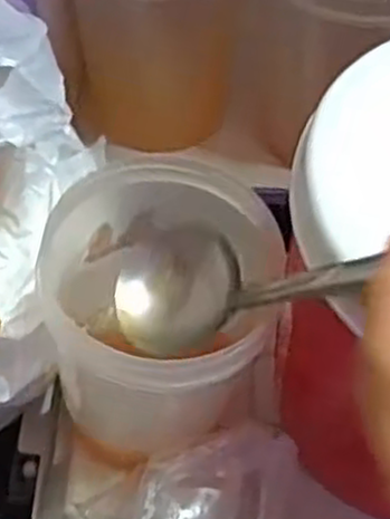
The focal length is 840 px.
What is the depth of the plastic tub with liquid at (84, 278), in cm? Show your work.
Opposite edges: (149, 158), (149, 460)
True size ≈ 23.0 cm
Size in pixels = 460 - 158 = 302 px
Distance = focal length × true size / size in pixels = 840 × 23.0 / 302 = 64.0 cm
